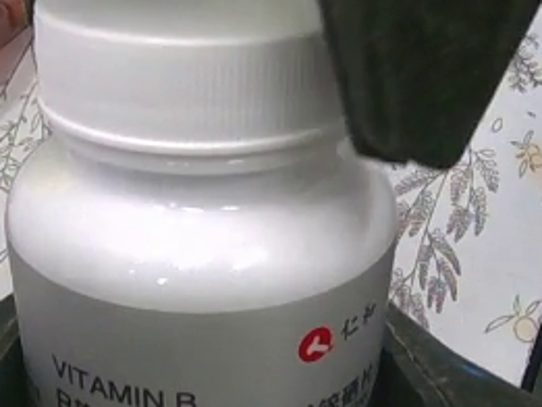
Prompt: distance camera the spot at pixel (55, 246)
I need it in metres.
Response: 0.090

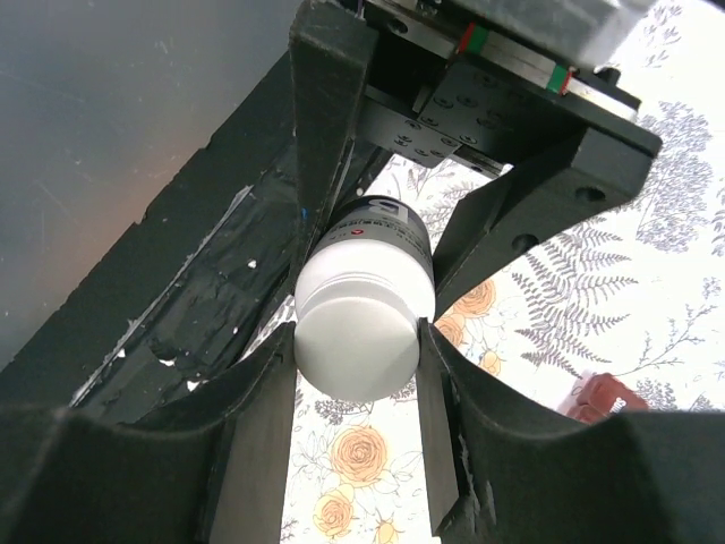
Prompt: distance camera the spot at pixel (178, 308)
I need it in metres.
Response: 0.329

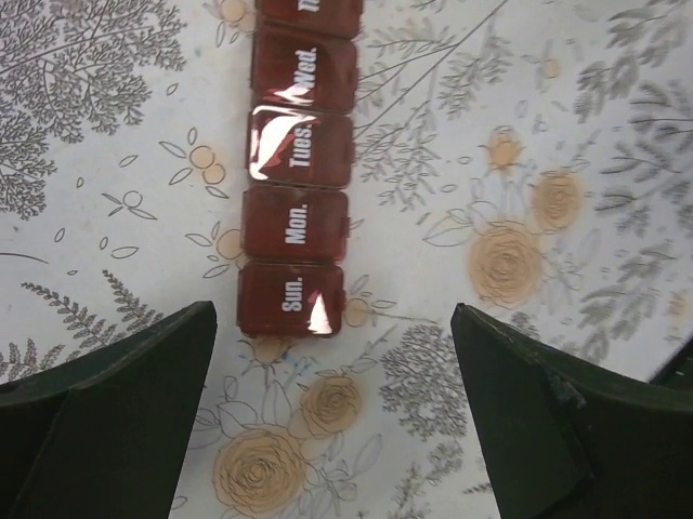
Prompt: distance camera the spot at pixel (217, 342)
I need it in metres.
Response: 0.175

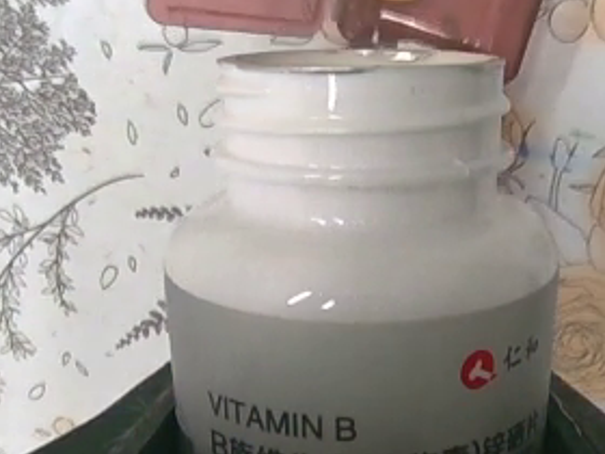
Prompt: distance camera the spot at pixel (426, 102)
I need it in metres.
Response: 0.090

